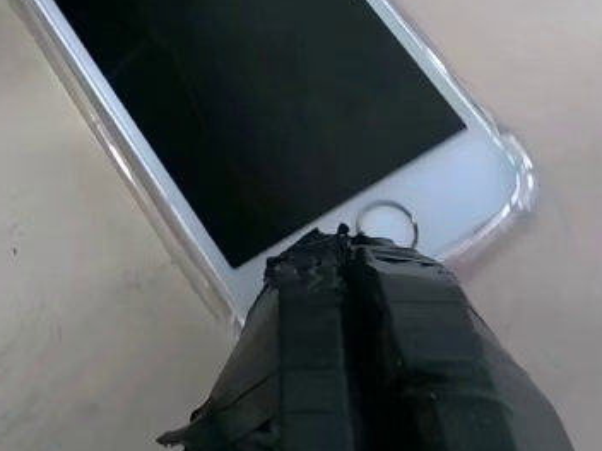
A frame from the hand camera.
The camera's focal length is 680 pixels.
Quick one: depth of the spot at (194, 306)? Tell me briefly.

Depth: 11.6 cm.

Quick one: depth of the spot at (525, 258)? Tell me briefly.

Depth: 11.9 cm.

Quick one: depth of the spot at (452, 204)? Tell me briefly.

Depth: 11.1 cm.

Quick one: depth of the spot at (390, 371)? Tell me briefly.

Depth: 6.4 cm.

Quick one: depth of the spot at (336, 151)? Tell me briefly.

Depth: 11.3 cm.

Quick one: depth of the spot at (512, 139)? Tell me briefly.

Depth: 11.9 cm.

